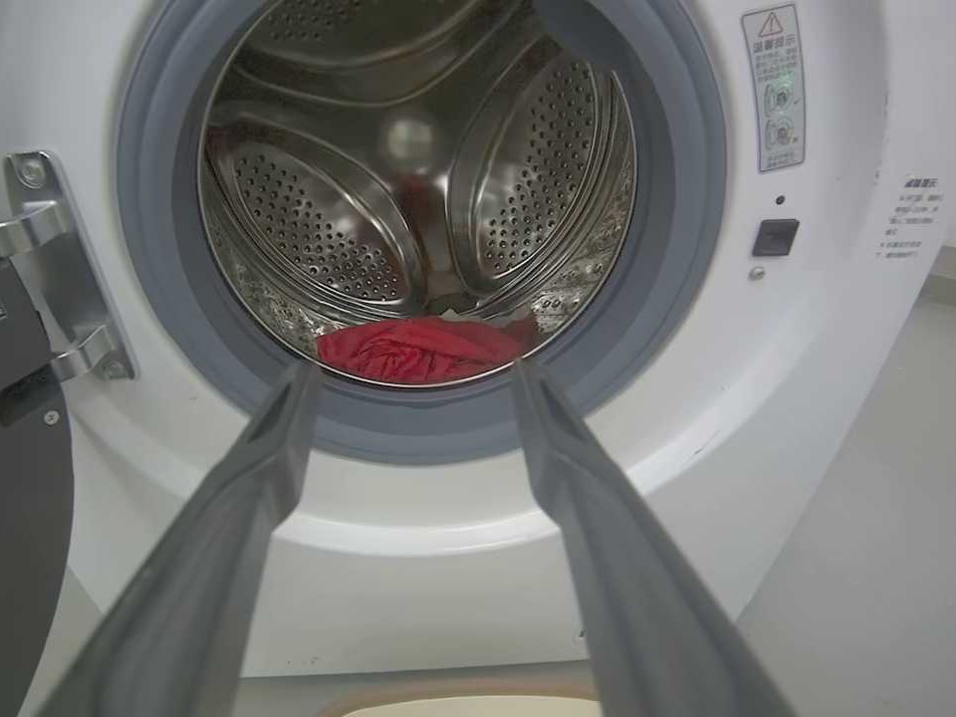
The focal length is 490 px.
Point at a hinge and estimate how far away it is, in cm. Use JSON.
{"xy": [36, 240], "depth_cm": 24.9}
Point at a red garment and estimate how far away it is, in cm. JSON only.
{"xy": [425, 350], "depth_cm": 52.3}
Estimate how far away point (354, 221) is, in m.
0.674
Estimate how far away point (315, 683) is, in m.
0.523
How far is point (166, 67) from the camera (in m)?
0.232
